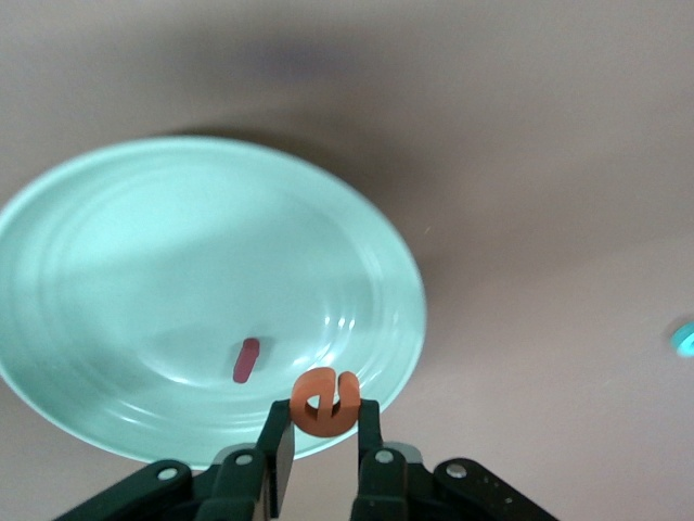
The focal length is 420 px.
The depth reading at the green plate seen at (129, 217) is 17.9 cm.
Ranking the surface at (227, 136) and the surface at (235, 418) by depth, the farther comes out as the surface at (235, 418).
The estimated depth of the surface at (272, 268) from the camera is 20.3 cm.
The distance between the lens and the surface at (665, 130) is 20.1 cm.
